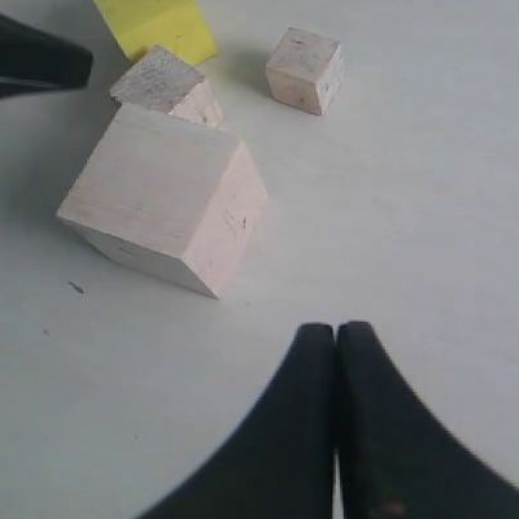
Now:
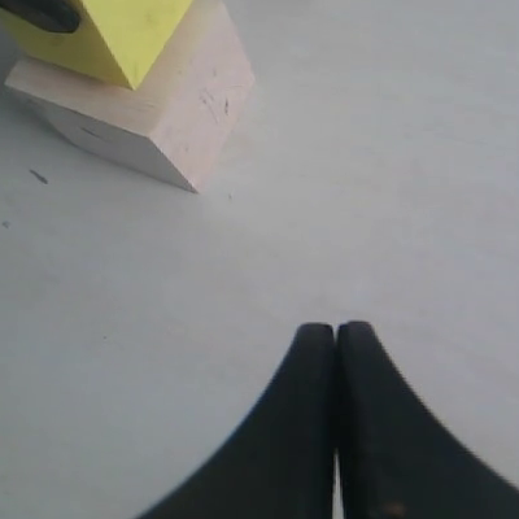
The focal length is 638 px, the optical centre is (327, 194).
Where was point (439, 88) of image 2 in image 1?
[431, 201]
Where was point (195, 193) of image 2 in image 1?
[216, 300]
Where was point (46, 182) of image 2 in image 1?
[82, 292]
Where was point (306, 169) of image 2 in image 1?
[316, 276]
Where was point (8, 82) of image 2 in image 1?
[59, 213]
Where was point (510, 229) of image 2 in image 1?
[500, 327]
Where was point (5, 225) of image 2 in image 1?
[47, 334]
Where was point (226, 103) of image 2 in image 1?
[244, 220]
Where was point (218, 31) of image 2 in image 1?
[238, 163]
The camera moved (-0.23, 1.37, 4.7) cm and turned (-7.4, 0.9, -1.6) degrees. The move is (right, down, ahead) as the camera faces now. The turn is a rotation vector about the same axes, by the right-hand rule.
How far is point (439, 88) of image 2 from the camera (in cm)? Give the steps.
In image 1: (431, 201)
Lens distortion: small
With the camera's turn undone = (431, 201) rotated by (7.4, -0.9, 1.6) degrees = (422, 121)
Disparity in y = 121 - 88 = 33 px
Pixels from centre = 121 - 194 = -73 px
Depth = (focal length · move down - pixels from centre · move ahead) / disparity = (638 · 1.37 - (-73) · 4.7) / 33 = (874.06 - (-343.1)) / 33 = 1217.16 / 33 = 36.9 cm
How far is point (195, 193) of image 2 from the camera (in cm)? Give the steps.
In image 1: (216, 300)
Lens distortion: small
With the camera's turn undone = (216, 300) rotated by (7.4, -0.9, 1.6) degrees = (205, 214)
Disparity in y = 214 - 193 = 21 px
Pixels from centre = 214 - 194 = 20 px
Depth = (focal length · move down - pixels from centre · move ahead) / disparity = (638 · 1.37 - 20 · 4.7) / 21 = (874.06 - 94) / 21 = 780.06 / 21 = 37.1 cm
